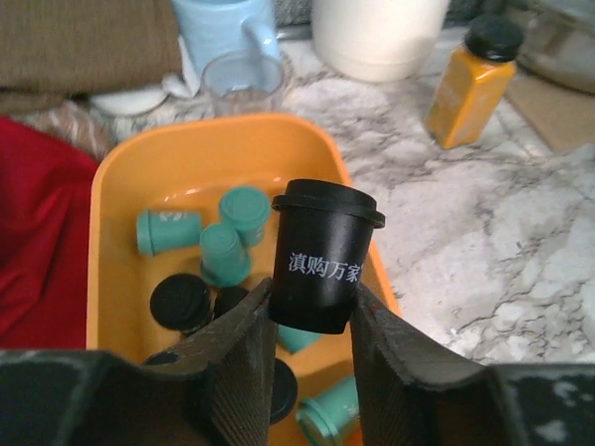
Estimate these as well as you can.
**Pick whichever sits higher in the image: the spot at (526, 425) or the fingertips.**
the fingertips

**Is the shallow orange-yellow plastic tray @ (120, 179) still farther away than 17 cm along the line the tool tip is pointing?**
nope

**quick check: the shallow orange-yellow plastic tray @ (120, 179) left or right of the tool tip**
left

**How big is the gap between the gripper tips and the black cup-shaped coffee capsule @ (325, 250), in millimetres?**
40 mm

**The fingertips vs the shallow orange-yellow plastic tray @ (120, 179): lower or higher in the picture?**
lower

